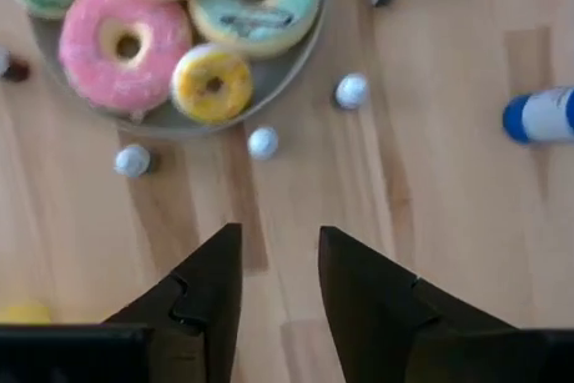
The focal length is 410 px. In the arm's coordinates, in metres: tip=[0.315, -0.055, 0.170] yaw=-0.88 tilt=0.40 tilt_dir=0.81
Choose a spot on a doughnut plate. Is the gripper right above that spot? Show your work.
Doughnut plate: pixel (166, 124)
Going straight down, the gripper lands at: (280, 215)
Error right in the image ≈ -0.072 m
Error up in the image ≈ 0.060 m
Image right, in the arm's axes = (cos(yaw), sin(yaw)) = (cos(-0.88), sin(-0.88)) = (0.637, -0.771)
Image up, in the arm's axes = (-sin(yaw), cos(yaw)) = (0.771, 0.637)
Move = error right × image right + error up × image up = -0.072 × (0.637, -0.771) + 0.060 × (0.771, 0.637) = (0.000, 0.094) m
Goal = tip + move = (0.315, -0.055) + (0.000, 0.094) = (0.315, 0.039) m
Length of the move = √(0.000² + 0.094²) = 0.094 m
Lined up (within 0.02 m)? 0.094 ≥ 0.02, so no
